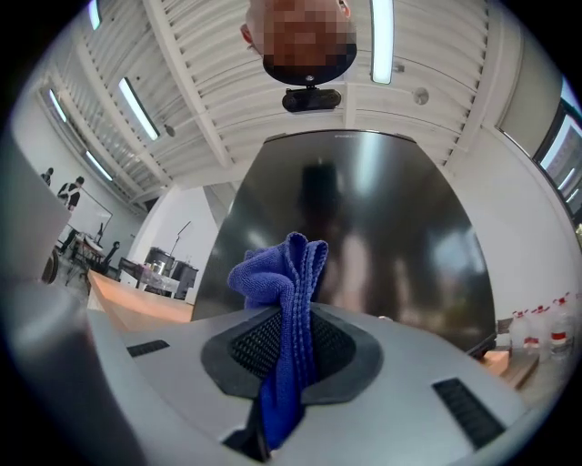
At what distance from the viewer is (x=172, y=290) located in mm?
1376

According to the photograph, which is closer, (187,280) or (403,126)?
(403,126)

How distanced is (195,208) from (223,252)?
14.270ft

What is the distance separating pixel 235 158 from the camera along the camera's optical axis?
7.091 feet

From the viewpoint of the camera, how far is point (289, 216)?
175mm

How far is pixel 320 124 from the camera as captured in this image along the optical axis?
159.5cm

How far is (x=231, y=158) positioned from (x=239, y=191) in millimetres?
2570

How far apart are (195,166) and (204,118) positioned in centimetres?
117.2

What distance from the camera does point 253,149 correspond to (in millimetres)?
2023

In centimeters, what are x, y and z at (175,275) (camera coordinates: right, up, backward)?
(-296.0, -99.2, -271.1)

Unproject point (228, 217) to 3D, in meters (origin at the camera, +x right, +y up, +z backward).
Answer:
(-0.101, 0.026, -0.195)

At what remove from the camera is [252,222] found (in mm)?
185

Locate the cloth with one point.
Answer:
(286, 299)

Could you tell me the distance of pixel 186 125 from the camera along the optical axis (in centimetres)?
151.2

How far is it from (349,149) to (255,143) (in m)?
2.283

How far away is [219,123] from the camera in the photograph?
62.12 inches

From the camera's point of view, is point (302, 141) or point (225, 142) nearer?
point (302, 141)

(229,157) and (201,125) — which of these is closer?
(201,125)
